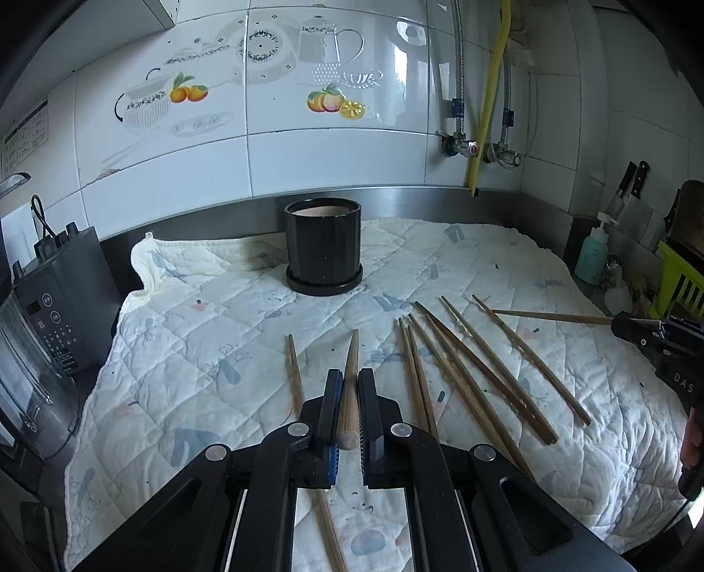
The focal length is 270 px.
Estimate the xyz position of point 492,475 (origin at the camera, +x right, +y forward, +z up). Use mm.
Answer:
(38, 55, -46)

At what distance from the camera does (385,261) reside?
0.45 meters

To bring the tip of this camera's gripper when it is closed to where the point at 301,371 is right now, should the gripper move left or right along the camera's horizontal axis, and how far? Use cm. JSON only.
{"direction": "left", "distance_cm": 4.9}

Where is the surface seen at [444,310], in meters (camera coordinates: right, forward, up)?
(0.120, 0.341, -0.007)

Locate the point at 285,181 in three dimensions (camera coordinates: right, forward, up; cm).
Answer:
(-11.3, 41.4, 21.1)

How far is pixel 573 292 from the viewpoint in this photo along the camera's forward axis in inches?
15.05

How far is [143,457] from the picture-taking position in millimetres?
155

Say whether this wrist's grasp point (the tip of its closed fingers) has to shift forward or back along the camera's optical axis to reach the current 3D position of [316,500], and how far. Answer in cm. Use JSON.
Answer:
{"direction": "forward", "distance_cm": 2.3}

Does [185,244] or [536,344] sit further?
[185,244]

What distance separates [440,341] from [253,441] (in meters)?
0.22

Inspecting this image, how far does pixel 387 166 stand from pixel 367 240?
151 mm

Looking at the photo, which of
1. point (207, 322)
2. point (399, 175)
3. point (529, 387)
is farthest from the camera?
point (399, 175)

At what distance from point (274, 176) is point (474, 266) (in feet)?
1.24

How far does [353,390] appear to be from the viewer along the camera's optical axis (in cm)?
11.5

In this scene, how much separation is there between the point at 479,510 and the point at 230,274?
443 mm

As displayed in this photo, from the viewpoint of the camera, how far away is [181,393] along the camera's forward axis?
221 millimetres

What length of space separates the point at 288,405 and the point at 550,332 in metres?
0.34

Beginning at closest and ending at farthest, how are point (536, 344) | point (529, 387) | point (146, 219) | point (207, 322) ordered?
point (529, 387) < point (536, 344) < point (207, 322) < point (146, 219)

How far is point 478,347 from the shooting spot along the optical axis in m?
0.28

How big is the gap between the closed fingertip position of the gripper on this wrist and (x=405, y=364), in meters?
0.15

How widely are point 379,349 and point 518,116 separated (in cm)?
67.6

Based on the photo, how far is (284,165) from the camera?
0.40 meters

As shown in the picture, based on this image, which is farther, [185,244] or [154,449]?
[185,244]

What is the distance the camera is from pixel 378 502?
15.3 cm

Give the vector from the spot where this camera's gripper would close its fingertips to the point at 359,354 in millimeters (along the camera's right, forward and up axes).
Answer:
(7, 147, -16)

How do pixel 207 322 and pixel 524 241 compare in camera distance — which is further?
pixel 524 241

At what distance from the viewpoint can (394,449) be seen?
0.243 feet
